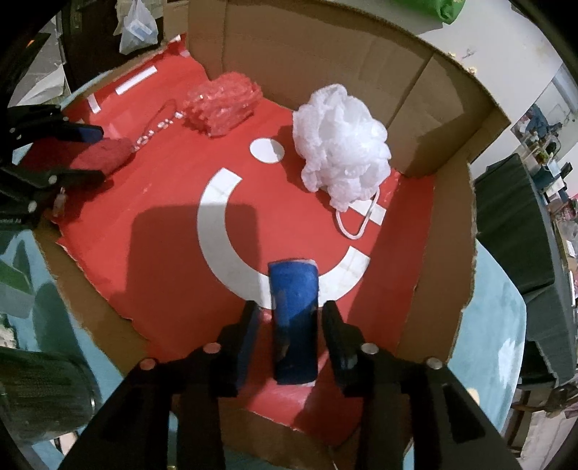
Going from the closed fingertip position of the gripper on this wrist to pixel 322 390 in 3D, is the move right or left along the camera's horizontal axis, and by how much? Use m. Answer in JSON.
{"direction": "right", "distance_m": 0.019}

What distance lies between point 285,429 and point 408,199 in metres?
0.21

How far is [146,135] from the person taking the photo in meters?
0.17

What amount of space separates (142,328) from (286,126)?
21.7 centimetres

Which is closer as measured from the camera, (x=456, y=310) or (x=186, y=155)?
(x=456, y=310)

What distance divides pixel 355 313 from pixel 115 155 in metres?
0.23

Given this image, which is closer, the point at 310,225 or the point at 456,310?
the point at 456,310

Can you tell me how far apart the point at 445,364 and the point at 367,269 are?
99mm

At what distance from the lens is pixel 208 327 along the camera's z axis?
0.12 m

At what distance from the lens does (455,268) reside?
0.10 metres

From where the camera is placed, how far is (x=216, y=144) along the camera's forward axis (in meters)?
0.18

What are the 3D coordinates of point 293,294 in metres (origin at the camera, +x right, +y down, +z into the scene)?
(0.002, 0.026, 0.127)

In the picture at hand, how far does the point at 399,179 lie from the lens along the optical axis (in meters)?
0.21

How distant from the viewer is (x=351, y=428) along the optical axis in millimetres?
97

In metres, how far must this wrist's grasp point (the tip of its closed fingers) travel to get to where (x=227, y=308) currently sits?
0.04

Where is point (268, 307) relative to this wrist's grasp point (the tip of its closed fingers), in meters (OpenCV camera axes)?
(-0.014, -0.001, 0.007)

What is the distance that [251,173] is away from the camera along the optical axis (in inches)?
6.76

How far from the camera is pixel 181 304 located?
0.12 meters

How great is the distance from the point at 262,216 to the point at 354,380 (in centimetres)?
12.5

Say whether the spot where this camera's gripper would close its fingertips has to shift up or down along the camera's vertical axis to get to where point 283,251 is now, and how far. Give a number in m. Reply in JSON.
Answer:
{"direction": "up", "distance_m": 0.036}

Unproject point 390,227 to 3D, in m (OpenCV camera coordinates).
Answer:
(0.087, -0.020, 0.177)

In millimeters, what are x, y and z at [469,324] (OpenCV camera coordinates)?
(187, 76, 165)

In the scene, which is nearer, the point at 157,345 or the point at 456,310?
the point at 456,310

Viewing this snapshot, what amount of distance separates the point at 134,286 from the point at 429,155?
27.4 centimetres

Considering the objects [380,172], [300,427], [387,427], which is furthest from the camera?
[380,172]

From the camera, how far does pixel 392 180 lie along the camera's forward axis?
0.20 metres

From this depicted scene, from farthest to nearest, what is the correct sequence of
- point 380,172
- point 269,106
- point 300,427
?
1. point 269,106
2. point 380,172
3. point 300,427
